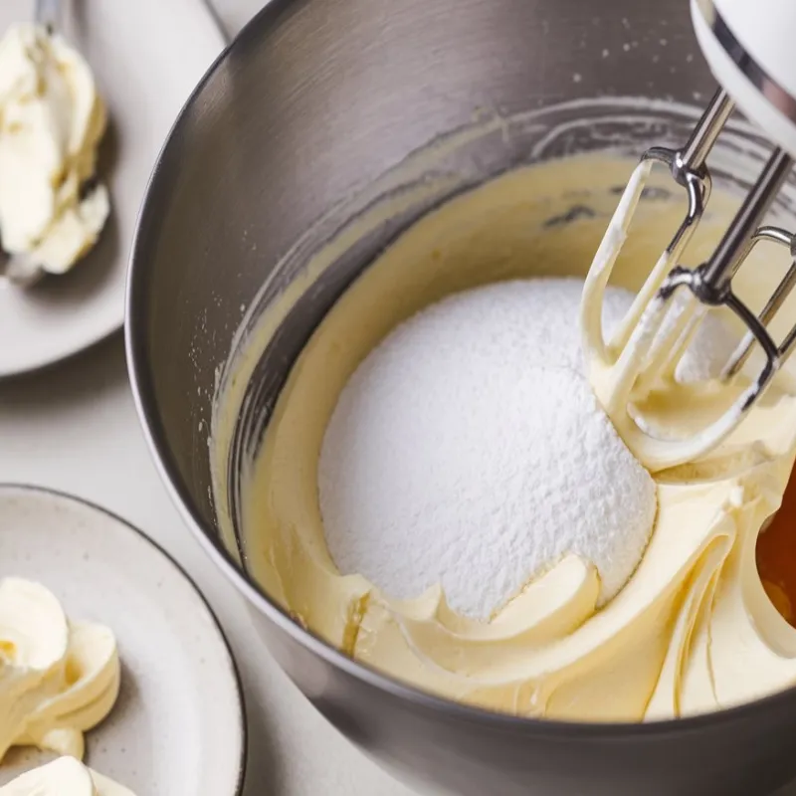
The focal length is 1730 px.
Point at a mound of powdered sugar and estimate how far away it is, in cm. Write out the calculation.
Location: (484, 451)
Edge pixels: (333, 551), (723, 336)
Apparent span = √((723 - 333)² + (551 - 336)²) = 445 px
Actual span ≈ 10.5 cm
Distance from the camera = focal length × actual span / apparent span = 1730 × 10.5 / 445 = 40.8 cm
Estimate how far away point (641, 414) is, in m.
0.420
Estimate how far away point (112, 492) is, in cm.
45.8
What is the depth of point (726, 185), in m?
0.456
